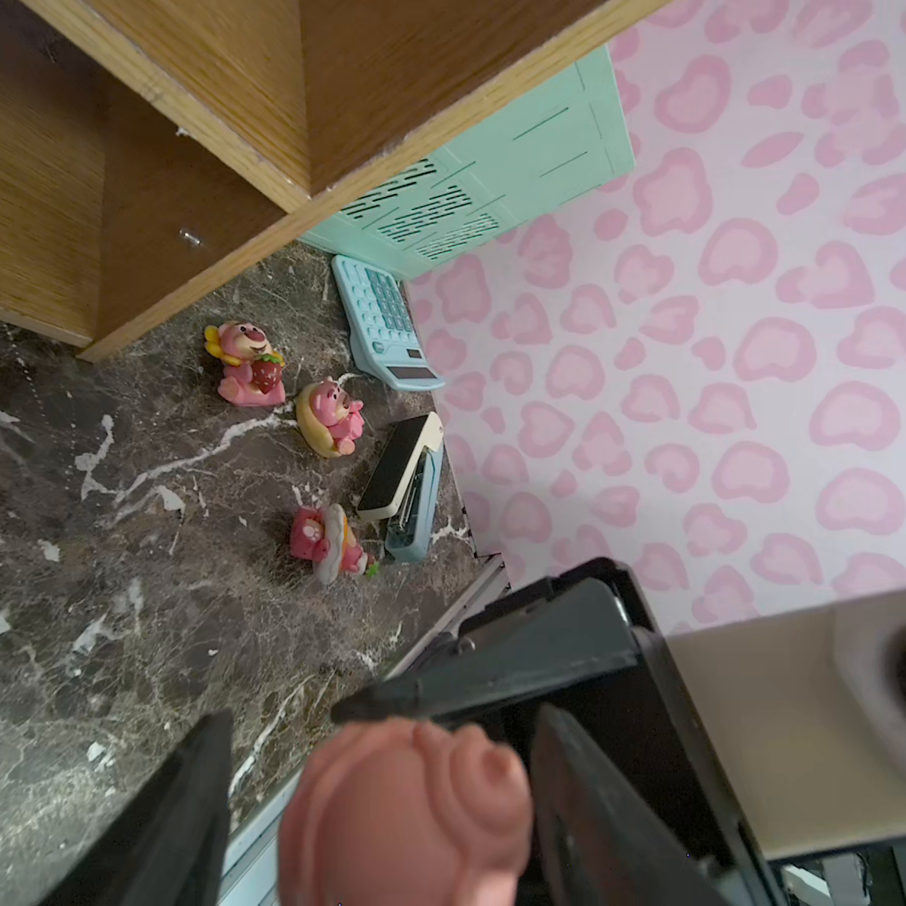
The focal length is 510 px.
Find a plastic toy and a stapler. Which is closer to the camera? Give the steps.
Plastic toy: at (239, 344), depth: about 34.9 cm
Stapler: at (400, 498), depth: about 45.6 cm
Comparison: 34.9 < 45.6
Answer: plastic toy
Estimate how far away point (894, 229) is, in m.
0.497
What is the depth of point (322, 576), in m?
0.371
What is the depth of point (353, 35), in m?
0.191
